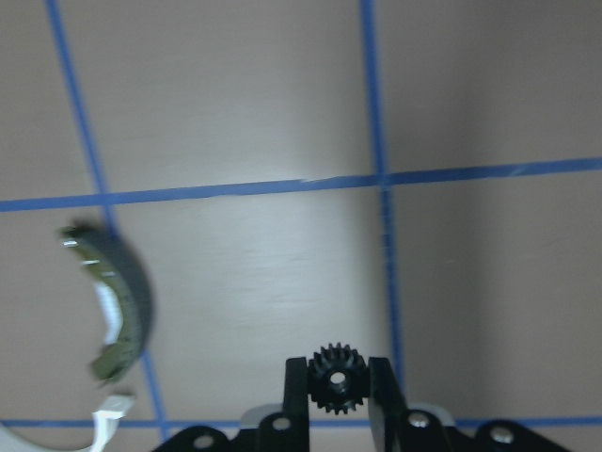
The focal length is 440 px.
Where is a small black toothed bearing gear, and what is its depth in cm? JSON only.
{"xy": [340, 383], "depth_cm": 14.2}
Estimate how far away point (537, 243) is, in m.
0.35
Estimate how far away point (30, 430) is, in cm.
46.8
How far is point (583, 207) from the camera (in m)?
0.34
